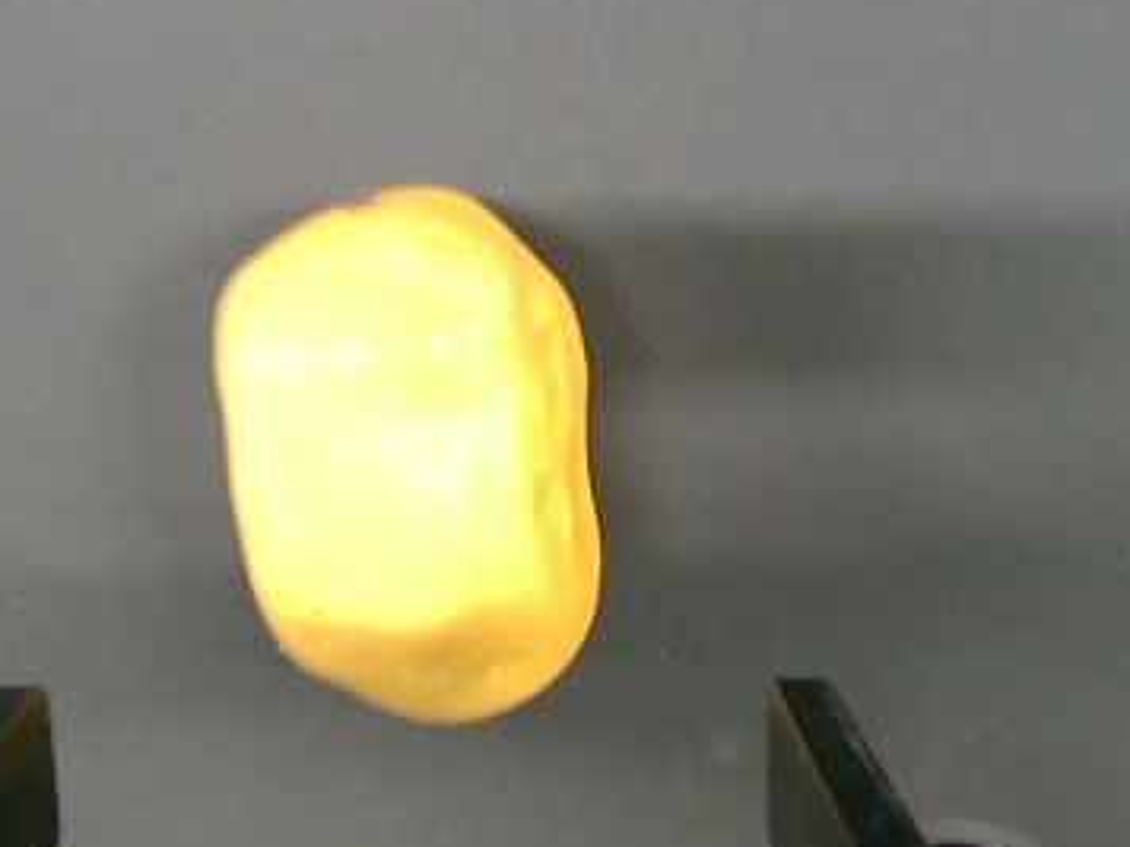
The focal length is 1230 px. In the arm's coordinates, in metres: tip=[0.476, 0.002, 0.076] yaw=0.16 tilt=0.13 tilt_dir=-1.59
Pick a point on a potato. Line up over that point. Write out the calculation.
Potato: at (407, 452)
Where the gripper would land: (428, 668)
Error right in the picture: about -0.002 m
Error up in the picture: about 0.035 m
Picture right, in the arm's axes = (cos(yaw), sin(yaw)) = (cos(0.16), sin(0.16)) = (0.987, 0.159)
Picture up, in the arm's axes = (-sin(yaw), cos(yaw)) = (-0.159, 0.987)
Move = error right * picture right + error up * picture up = -0.002 * (0.987, 0.159) + 0.035 * (-0.159, 0.987) = (-0.008, 0.034) m
Target = tip + move = (0.476, 0.002) + (-0.008, 0.034) = (0.468, 0.036) m
Length of the move = sqrt((-0.008)^2 + 0.034^2) = 0.035 m
Lined up to begin with (within 0.02 m)? 0.035 >= 0.02, so no
